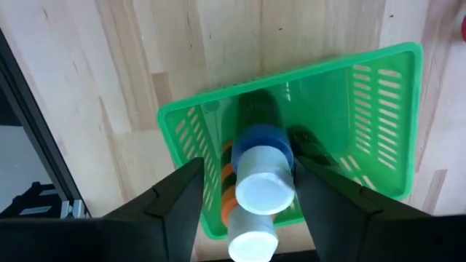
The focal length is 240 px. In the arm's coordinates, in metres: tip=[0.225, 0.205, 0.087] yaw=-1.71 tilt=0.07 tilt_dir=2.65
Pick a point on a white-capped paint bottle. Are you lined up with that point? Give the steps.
White-capped paint bottle: at (263, 188)
Spot straight below the gripper: (253, 170)
Offset right in the picture ≈ 0.005 m
Offset up in the picture ≈ -0.004 m
Picture right, in the arm's axes = (cos(yaw), sin(yaw)) = (cos(-1.71), sin(-1.71)) = (-0.139, -0.990)
Picture up, in the arm's axes = (-sin(yaw), cos(yaw)) = (0.990, -0.139)
Move = offset right * picture right + offset up * picture up = 0.005 * (-0.139, -0.990) + (-0.004) * (0.990, -0.139) = (-0.005, -0.004) m
Target = tip + move = (0.225, 0.205) + (-0.005, -0.004) = (0.220, 0.201) m
Length of the move = sqrt((-0.005)^2 + (-0.004)^2) = 0.006 m
Lined up (within 0.02 m)? 0.006 < 0.02, so yes
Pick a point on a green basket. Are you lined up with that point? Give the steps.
Green basket: at (397, 124)
Spot straight below the gripper: (253, 170)
Offset right in the picture ≈ 0.100 m
Offset up in the picture ≈ 0.001 m
Picture right, in the arm's axes = (cos(yaw), sin(yaw)) = (cos(-1.71), sin(-1.71)) = (-0.139, -0.990)
Picture up, in the arm's axes = (-sin(yaw), cos(yaw)) = (0.990, -0.139)
Move = offset right * picture right + offset up * picture up = 0.100 * (-0.139, -0.990) + 0.001 * (0.990, -0.139) = (-0.013, -0.099) m
Target = tip + move = (0.225, 0.205) + (-0.013, -0.099) = (0.212, 0.106) m
Length of the move = sqrt((-0.013)^2 + (-0.099)^2) = 0.100 m
Lined up (within 0.02 m)? 0.100 >= 0.02, so no
